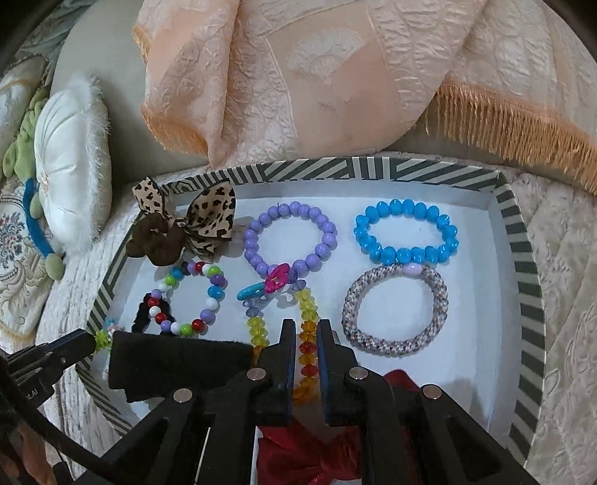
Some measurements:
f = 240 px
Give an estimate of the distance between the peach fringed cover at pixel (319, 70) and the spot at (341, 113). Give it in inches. Around 1.7 inches
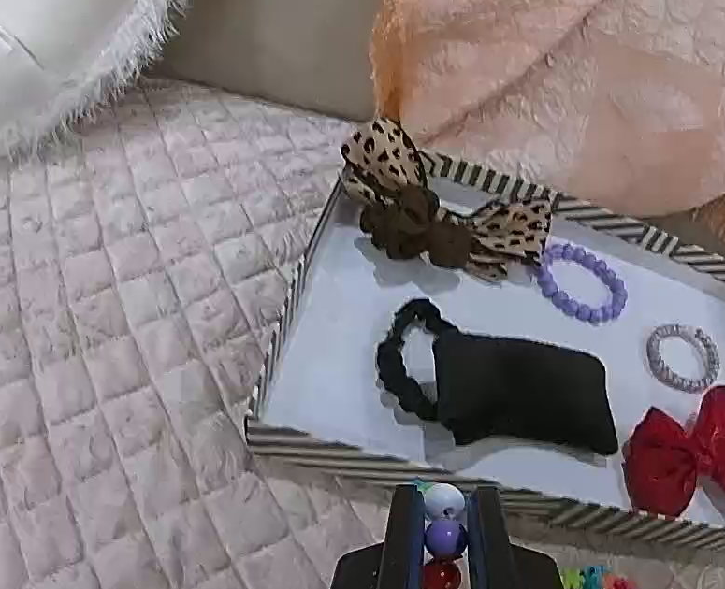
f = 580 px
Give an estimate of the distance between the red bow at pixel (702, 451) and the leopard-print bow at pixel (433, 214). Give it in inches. Around 8.3 inches
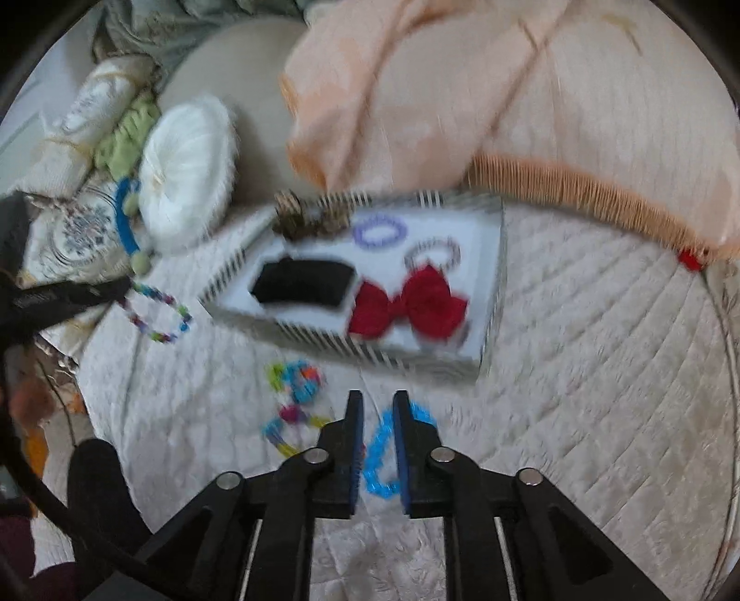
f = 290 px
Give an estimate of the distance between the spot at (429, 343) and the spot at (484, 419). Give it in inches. Around 3.1 inches
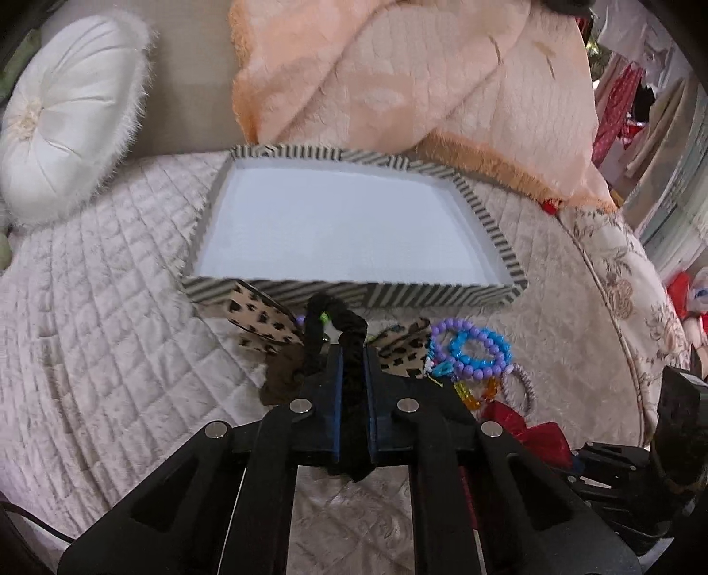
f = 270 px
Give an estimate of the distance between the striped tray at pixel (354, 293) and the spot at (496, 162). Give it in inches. Around 16.3 inches
